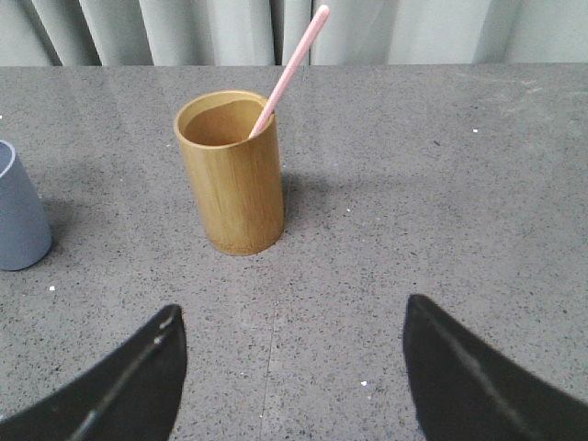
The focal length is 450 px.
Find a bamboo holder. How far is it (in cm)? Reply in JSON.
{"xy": [233, 169], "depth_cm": 34.6}
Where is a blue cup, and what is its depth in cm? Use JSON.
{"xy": [25, 233], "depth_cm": 40.2}
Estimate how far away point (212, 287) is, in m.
0.403
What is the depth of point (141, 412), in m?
0.083
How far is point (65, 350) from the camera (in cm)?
36.6
